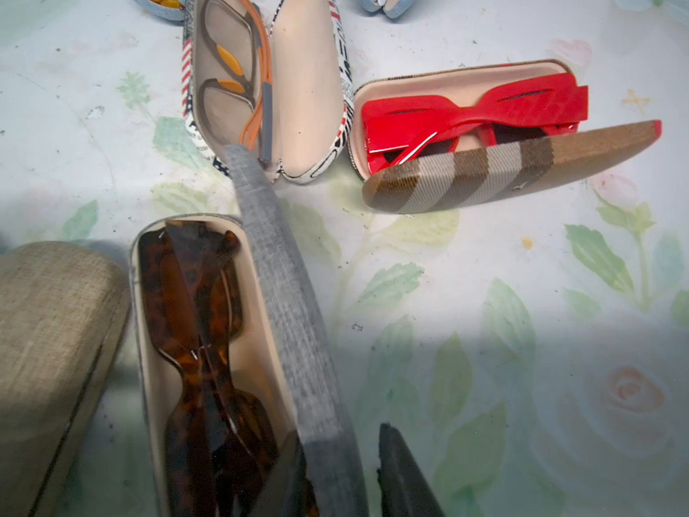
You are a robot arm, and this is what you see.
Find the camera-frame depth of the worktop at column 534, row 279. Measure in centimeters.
It's 18.9 centimeters away.
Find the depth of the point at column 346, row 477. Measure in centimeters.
It's 7.3 centimeters away.
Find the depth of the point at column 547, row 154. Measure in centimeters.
It's 15.7 centimeters away.
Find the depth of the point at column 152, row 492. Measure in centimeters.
It's 13.8 centimeters away.
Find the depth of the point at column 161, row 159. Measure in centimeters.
It's 20.7 centimeters away.
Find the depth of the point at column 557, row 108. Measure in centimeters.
It's 18.9 centimeters away.
